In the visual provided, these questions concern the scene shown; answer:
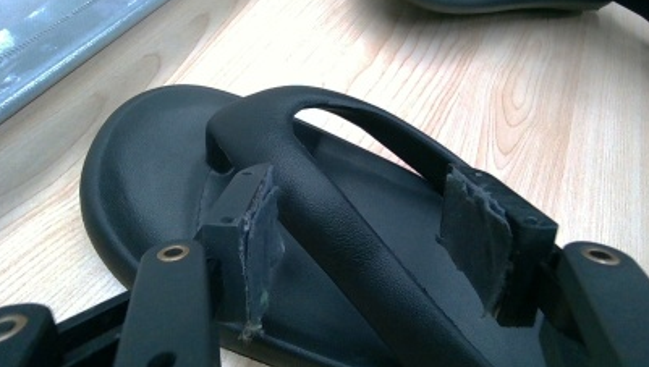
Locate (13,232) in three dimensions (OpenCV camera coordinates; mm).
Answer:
(-136, 21, 151)

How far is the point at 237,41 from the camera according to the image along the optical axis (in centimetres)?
23.6

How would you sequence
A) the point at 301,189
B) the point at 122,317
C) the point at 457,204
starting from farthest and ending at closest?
the point at 301,189 → the point at 457,204 → the point at 122,317

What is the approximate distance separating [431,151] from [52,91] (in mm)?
202

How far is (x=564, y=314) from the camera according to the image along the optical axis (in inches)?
2.63

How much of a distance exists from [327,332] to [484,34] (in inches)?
11.45

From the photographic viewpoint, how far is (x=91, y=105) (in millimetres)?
189

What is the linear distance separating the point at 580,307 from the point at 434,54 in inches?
10.03

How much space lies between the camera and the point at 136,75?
0.205 metres

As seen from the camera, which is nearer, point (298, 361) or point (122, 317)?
point (122, 317)

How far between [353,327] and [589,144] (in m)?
0.249

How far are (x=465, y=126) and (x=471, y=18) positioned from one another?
0.436 ft

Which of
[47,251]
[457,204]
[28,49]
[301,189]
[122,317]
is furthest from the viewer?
[28,49]

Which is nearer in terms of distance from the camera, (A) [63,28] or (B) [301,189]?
(B) [301,189]

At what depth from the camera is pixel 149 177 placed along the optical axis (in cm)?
15.9

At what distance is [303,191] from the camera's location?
12.6cm

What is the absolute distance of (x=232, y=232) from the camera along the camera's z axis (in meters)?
0.072

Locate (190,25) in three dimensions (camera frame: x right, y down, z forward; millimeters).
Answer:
(-90, -106, 234)

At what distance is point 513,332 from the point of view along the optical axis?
154 mm

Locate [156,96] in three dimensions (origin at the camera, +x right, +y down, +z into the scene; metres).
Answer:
(-0.086, -0.044, 0.177)

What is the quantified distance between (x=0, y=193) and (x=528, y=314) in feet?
0.689

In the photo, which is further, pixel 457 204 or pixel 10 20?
pixel 10 20

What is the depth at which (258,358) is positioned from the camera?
0.429 ft
